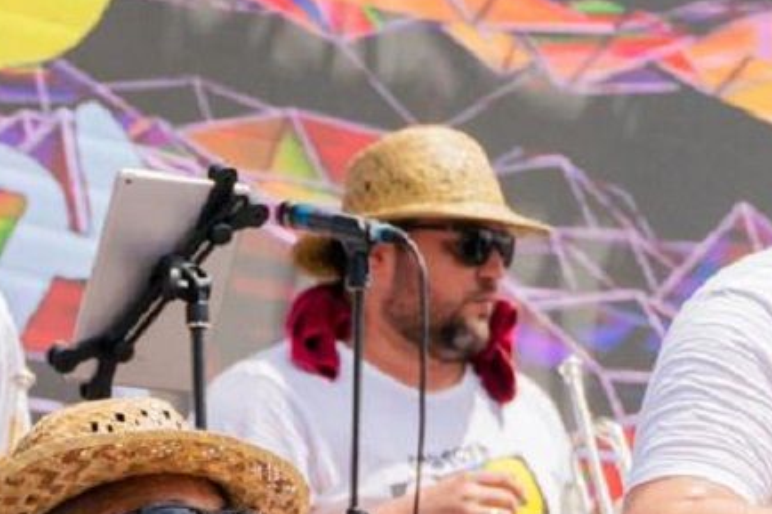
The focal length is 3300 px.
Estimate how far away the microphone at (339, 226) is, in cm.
665.6
